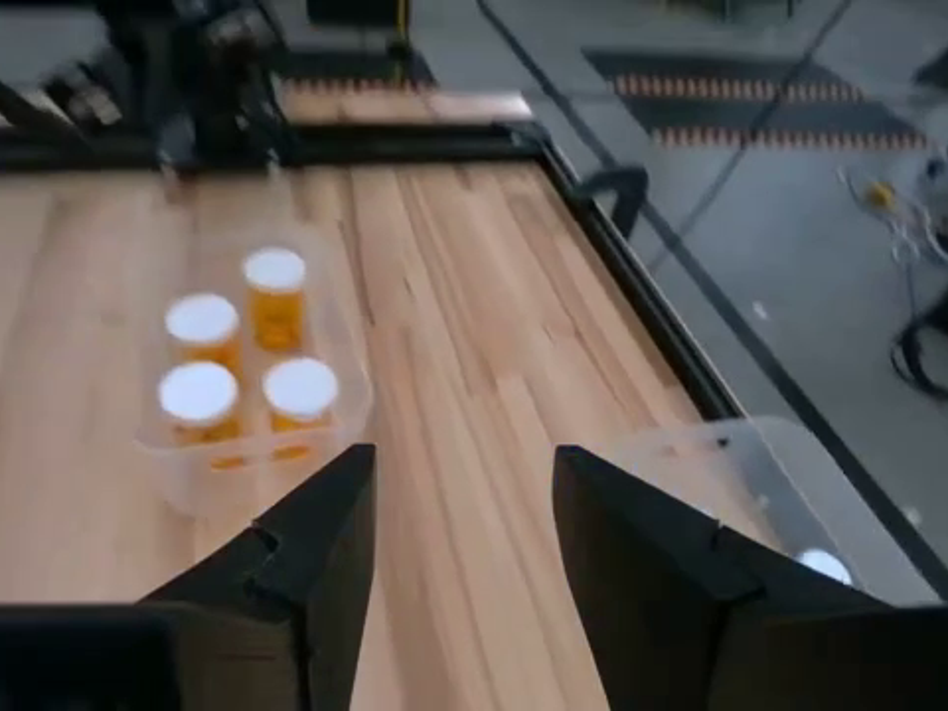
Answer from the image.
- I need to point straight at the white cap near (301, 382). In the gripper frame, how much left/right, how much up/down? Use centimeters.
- Go 7.9 cm to the left and 9.6 cm down.
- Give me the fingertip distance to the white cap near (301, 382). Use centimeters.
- I'd put it at 29.3 cm.
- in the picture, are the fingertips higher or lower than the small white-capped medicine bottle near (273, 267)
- In the picture, the fingertips appear lower than the small white-capped medicine bottle near (273, 267).
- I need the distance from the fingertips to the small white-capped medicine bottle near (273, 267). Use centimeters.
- 38.2 cm away.
